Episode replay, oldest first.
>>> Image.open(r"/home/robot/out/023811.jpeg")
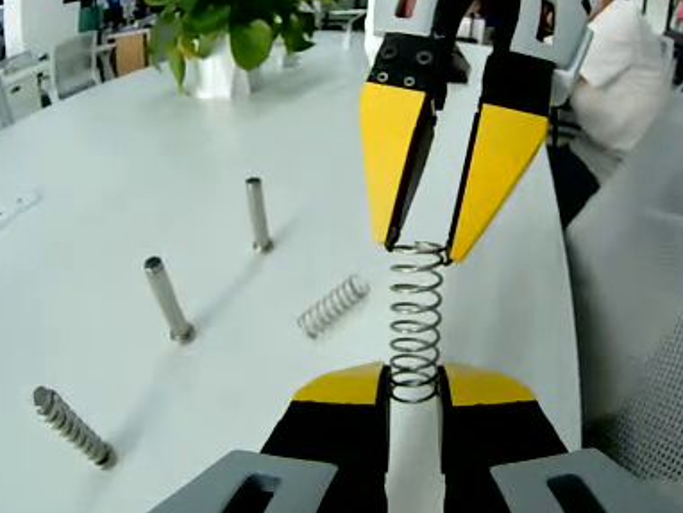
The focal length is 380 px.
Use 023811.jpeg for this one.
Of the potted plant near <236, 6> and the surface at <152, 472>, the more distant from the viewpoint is the potted plant near <236, 6>.
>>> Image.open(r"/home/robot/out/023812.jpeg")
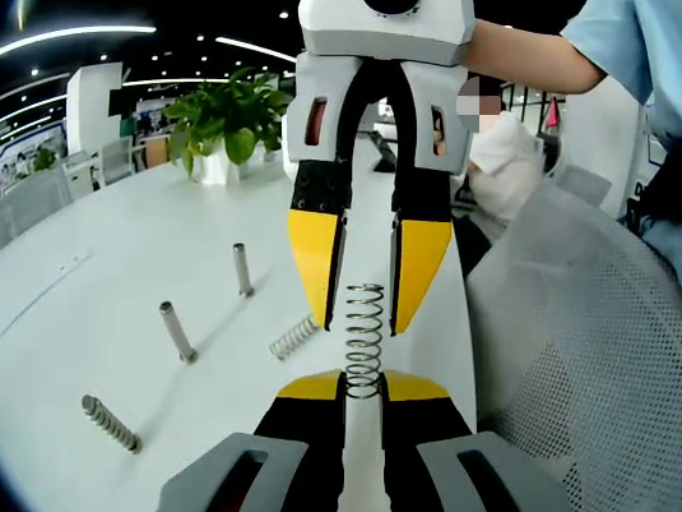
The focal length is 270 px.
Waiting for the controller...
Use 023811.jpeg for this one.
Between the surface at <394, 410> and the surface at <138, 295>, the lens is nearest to the surface at <394, 410>.
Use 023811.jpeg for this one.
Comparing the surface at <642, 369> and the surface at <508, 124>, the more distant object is the surface at <642, 369>.
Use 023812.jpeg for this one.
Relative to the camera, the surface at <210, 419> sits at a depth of 15.0 cm.
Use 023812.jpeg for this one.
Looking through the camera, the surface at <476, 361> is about 22.4 cm away.
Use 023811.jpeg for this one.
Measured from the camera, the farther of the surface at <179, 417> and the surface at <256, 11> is the surface at <256, 11>.
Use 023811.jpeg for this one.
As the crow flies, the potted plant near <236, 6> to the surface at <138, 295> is 48.8 cm.
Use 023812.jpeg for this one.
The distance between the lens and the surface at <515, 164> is 72.1 cm.
